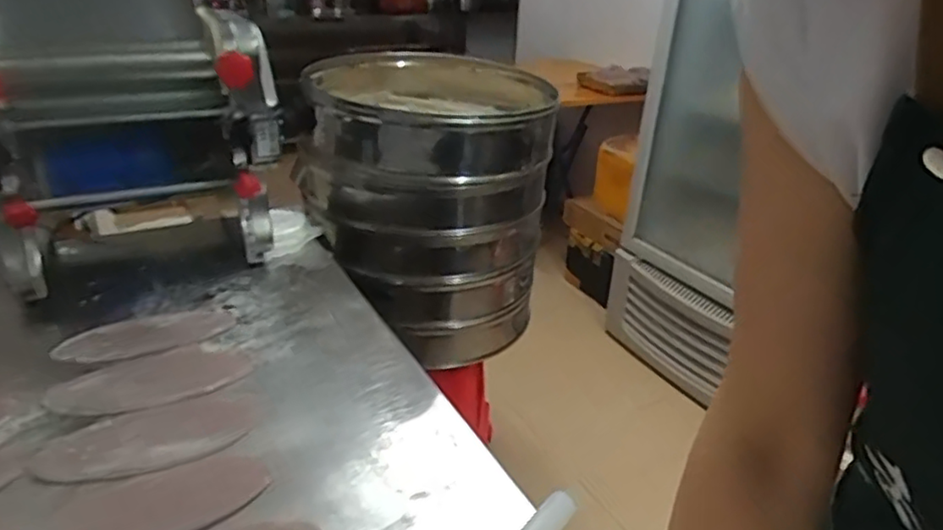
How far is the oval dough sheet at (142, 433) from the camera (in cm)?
66.6
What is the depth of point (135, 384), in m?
0.74
